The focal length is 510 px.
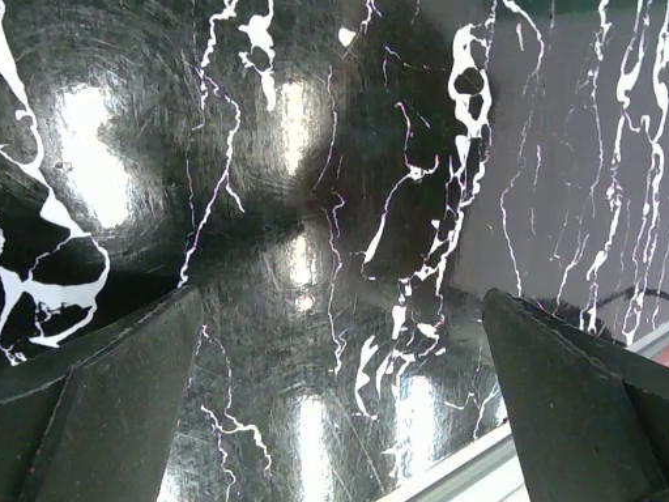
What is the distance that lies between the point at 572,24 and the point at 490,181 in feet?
0.278

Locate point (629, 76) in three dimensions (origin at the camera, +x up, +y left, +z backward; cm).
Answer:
(9.5, -16.0, -26.6)

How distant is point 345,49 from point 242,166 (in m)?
0.051

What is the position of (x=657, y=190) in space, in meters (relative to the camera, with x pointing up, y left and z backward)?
(0.040, -0.211, -0.322)

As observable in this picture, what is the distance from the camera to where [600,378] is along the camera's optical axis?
8.4cm

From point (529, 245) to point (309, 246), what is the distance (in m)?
0.131

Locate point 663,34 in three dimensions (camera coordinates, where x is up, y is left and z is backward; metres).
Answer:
(0.123, -0.187, -0.277)

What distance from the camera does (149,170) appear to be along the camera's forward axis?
137mm

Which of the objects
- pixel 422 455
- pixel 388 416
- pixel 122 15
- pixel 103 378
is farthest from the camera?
pixel 422 455

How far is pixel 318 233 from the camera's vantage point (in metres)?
0.175

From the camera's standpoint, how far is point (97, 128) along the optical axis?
0.127 metres

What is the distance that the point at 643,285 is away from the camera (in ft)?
1.134

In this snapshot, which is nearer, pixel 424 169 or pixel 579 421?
pixel 579 421

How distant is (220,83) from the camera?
0.466 feet

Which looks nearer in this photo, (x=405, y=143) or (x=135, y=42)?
(x=135, y=42)

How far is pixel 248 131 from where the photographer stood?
0.494 feet

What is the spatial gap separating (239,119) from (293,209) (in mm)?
34

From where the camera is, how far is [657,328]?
1.256 feet

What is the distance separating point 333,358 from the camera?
0.637ft

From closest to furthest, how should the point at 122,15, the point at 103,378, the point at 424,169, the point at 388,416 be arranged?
the point at 103,378 < the point at 122,15 < the point at 424,169 < the point at 388,416

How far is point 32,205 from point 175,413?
0.061m

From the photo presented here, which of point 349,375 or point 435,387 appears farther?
point 435,387

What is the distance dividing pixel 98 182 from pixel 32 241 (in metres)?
0.021
